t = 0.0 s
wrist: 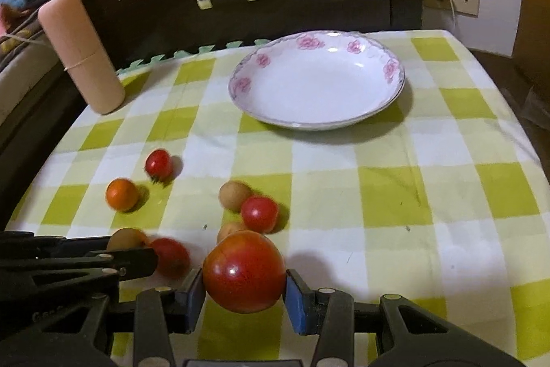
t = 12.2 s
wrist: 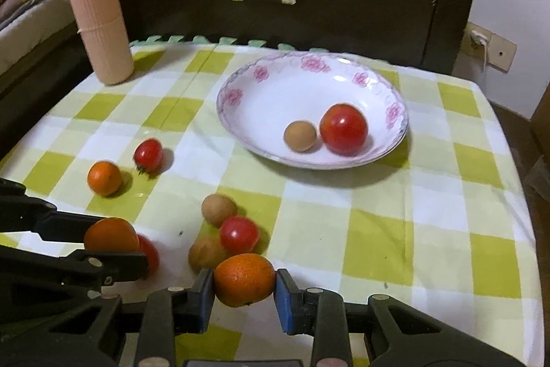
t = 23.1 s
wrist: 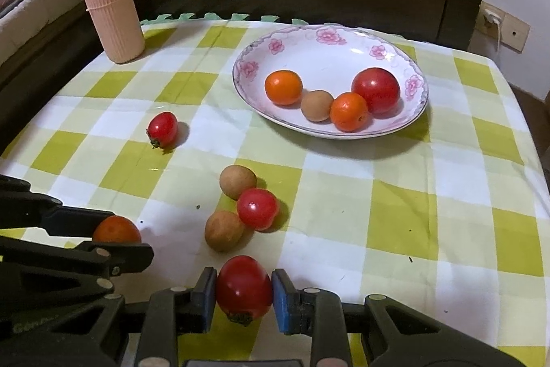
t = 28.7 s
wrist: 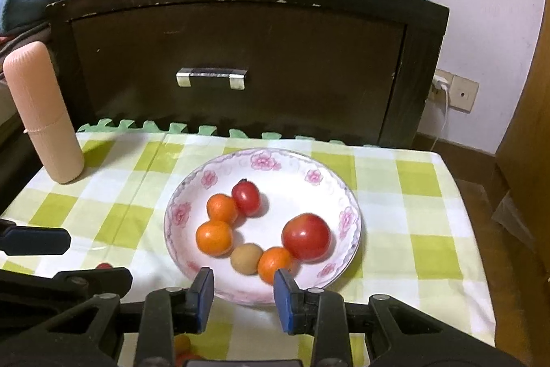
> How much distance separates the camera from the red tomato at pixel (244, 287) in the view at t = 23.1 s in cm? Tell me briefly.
13.2cm, roughly.
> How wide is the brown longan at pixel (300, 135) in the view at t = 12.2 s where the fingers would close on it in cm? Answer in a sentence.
That'd be about 2.9cm.
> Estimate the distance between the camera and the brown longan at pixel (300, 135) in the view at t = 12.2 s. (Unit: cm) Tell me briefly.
Depth: 25.0cm.
